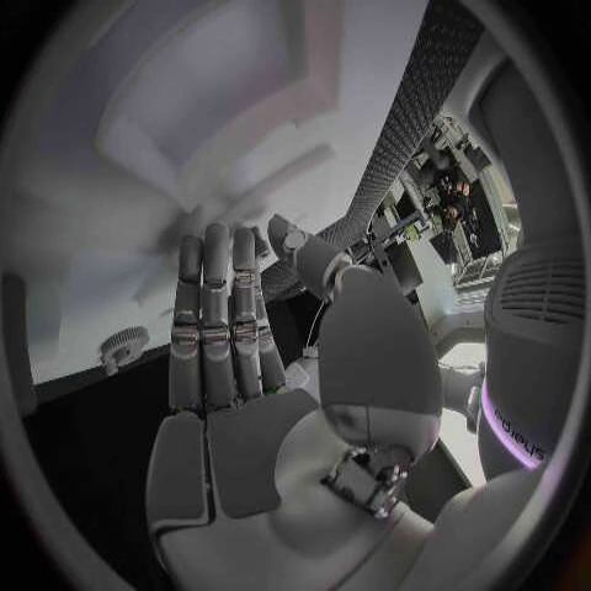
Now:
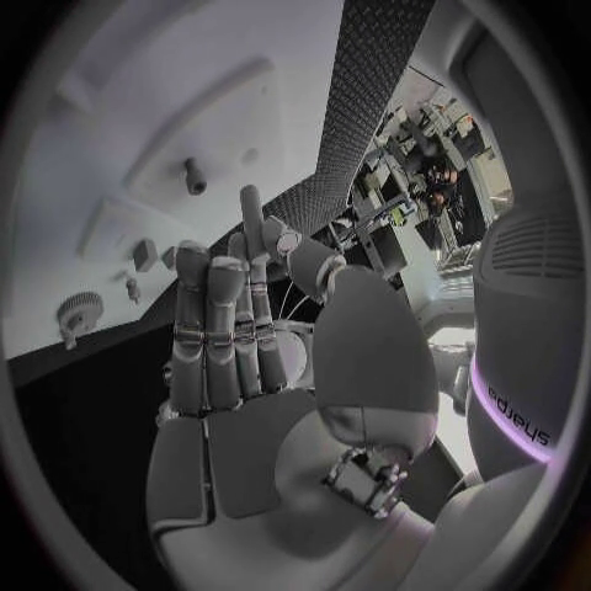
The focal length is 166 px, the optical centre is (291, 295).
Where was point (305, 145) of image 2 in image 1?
[341, 199]
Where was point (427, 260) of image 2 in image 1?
[443, 275]
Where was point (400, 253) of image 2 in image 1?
[416, 270]
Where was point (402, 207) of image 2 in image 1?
[417, 224]
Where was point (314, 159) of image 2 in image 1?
[345, 206]
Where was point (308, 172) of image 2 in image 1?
[338, 216]
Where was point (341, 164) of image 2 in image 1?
[366, 203]
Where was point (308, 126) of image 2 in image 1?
[346, 185]
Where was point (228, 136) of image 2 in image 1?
[284, 204]
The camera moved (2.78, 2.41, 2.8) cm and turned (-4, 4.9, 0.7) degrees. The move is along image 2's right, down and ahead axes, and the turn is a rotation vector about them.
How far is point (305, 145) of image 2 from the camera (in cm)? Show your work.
In image 1: (341, 199)
Lens distortion: too large to triangulate
Depth by eye ≈ 15.4 cm
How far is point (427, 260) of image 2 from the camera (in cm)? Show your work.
In image 1: (443, 275)
Lens distortion: too large to triangulate
Depth by eye ≈ 293.3 cm
